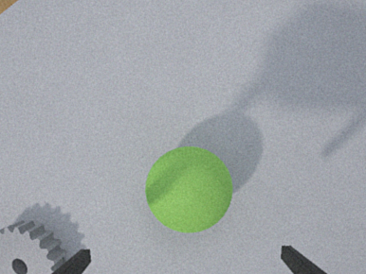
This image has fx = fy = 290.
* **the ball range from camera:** 5.4 inches
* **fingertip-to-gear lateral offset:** 4.0 inches to the left
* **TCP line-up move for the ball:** 0.1 inches to the right, 1.1 inches up
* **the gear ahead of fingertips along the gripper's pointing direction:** 1.7 inches
